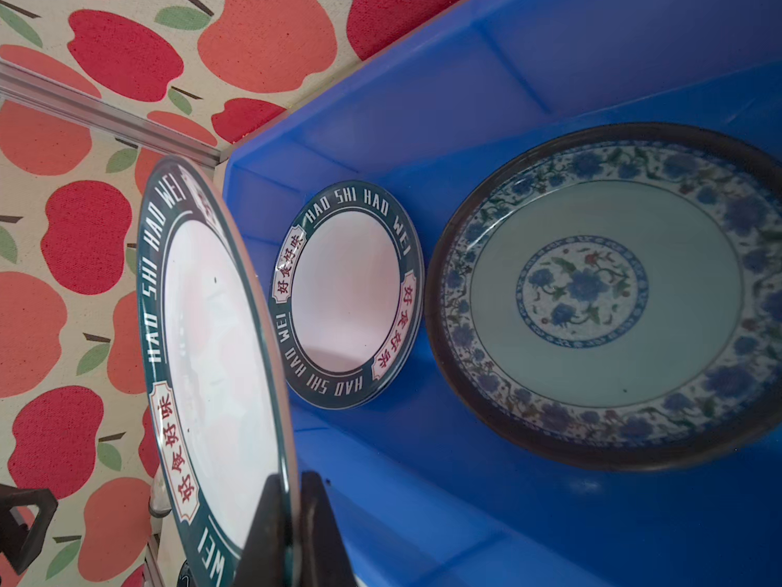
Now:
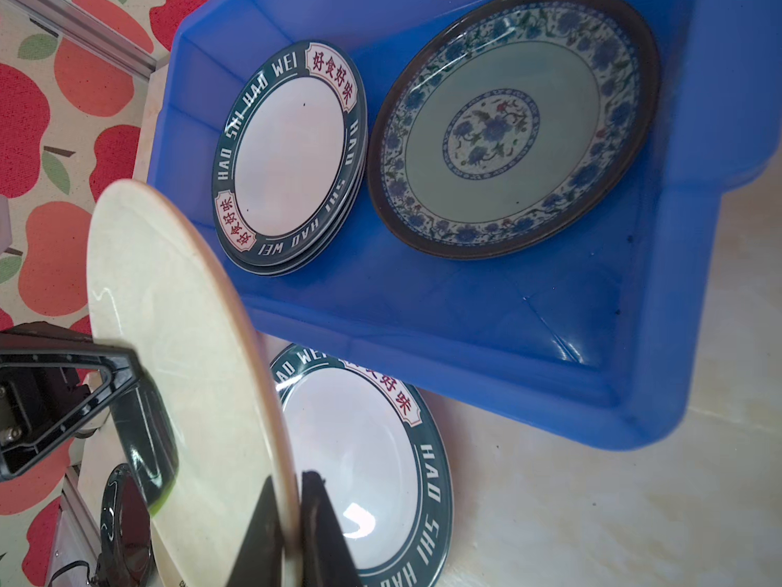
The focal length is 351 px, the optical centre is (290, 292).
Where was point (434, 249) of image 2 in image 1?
[512, 433]
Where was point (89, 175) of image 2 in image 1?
hidden
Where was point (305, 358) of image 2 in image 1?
hidden
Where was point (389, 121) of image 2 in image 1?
[448, 258]
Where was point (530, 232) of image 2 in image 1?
[648, 447]
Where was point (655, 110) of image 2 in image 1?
out of view
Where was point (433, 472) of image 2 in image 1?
out of view
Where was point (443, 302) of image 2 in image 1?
[531, 489]
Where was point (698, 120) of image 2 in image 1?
out of view
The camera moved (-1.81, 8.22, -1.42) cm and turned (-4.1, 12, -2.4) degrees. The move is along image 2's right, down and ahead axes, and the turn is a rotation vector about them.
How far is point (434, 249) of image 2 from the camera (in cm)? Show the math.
In image 1: (512, 433)
Lens distortion: small, but non-square pixels can throw off triangulation
Depth by eye ≈ 21.7 cm
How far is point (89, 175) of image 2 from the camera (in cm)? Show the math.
In image 1: hidden, so can't triangulate
Depth by eye ≈ 63.2 cm
